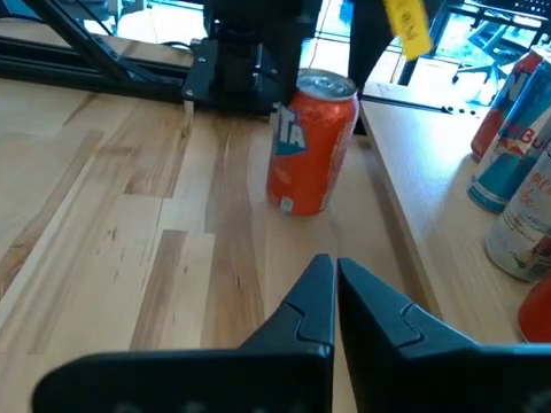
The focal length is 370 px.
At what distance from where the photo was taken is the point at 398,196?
339 mm

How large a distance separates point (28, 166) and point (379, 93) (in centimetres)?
46.0

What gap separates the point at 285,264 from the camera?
318mm

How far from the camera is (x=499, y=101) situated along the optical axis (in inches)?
14.06

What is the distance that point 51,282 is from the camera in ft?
0.903

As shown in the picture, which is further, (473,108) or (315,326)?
(473,108)

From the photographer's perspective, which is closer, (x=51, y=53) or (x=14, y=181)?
(x=14, y=181)

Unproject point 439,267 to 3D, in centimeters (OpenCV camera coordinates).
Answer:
(12.7, 4.8, 27.8)

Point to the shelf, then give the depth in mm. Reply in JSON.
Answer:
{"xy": [429, 172], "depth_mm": 377}

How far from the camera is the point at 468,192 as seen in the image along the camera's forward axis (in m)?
0.355

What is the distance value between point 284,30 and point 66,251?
0.751 ft

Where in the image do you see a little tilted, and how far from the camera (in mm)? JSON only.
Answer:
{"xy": [295, 195], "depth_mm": 327}

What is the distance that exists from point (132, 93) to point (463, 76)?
3.546m

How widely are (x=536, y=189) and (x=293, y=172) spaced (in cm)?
18.1

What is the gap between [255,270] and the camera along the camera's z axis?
309 mm

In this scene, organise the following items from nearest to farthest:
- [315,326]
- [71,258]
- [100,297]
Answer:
[315,326] → [100,297] → [71,258]

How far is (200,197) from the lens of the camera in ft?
1.194

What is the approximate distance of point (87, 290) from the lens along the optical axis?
0.275 m

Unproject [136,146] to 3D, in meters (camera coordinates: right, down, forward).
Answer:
(-0.147, -0.064, 0.409)
